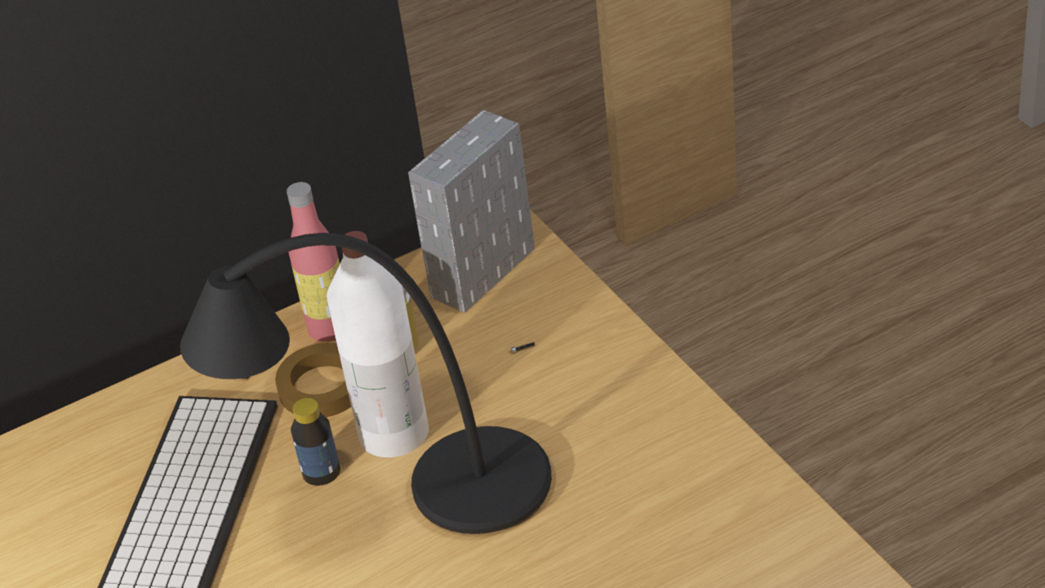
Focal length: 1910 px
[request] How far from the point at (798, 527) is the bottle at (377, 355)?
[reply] Approximately 1.7 feet.
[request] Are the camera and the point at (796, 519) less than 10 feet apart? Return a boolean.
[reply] True
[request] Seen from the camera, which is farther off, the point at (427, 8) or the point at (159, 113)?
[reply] The point at (427, 8).
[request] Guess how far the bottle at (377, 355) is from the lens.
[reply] Approximately 7.3 feet.
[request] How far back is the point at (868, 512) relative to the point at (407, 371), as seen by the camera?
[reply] Approximately 3.5 feet.
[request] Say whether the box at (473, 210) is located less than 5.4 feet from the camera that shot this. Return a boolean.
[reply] False
